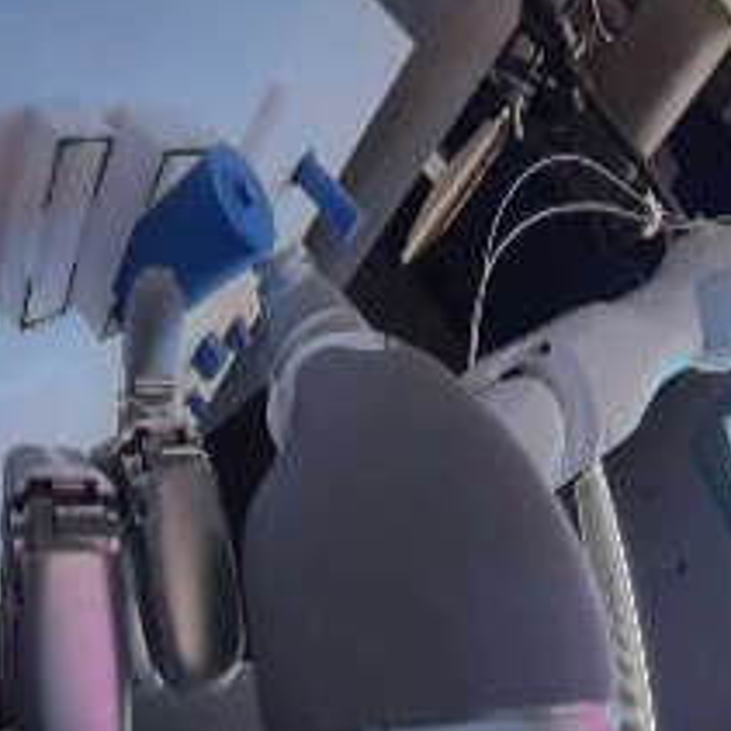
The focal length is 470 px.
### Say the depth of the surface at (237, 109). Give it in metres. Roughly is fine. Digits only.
0.17

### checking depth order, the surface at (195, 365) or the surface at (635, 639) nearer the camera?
surface at (195, 365)

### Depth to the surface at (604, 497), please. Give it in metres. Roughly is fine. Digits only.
2.88

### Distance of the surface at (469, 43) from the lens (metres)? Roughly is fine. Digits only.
0.45

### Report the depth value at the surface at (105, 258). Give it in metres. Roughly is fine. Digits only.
0.13

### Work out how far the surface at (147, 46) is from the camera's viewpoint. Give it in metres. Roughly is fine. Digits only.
0.11

